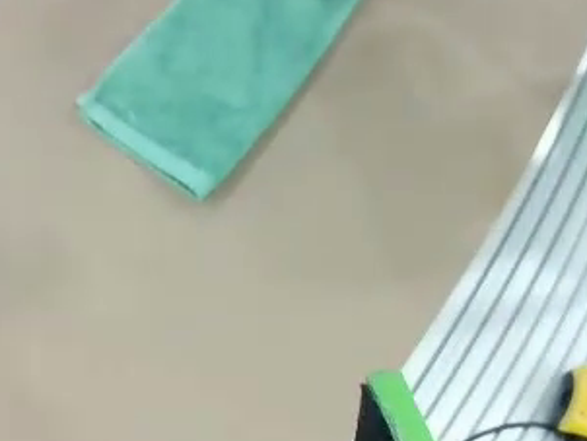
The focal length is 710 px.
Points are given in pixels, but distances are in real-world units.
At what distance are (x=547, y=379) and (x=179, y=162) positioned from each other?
521mm

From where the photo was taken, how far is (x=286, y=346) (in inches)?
26.34

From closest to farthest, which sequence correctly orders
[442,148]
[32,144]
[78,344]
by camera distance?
[78,344]
[32,144]
[442,148]

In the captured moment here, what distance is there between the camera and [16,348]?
63.8 cm

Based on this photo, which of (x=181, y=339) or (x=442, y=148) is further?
(x=442, y=148)

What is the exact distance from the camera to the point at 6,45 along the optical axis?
0.717m

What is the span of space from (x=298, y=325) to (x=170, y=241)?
149 millimetres

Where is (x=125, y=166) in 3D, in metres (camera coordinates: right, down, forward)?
(-0.169, -0.055, 0.697)

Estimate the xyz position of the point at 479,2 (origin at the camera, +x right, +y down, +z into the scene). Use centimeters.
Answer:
(22.6, -25.2, 79.3)

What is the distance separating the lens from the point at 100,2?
74.1cm

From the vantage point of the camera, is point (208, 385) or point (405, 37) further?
point (405, 37)

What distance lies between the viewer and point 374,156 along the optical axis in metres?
0.728

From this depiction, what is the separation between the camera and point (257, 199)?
703mm

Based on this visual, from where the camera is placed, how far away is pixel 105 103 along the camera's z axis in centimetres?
71.0

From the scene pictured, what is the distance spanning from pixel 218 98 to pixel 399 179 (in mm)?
205

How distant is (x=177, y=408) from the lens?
2.106 ft

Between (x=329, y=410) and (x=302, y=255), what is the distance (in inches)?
6.02

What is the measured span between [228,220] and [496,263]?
365 millimetres

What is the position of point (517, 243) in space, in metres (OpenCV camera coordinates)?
(0.287, 0.030, 0.872)

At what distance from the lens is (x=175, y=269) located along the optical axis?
26.63 inches

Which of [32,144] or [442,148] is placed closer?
[32,144]

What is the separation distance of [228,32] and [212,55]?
0.033 metres

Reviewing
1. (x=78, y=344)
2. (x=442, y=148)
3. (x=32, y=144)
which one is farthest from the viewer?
(x=442, y=148)
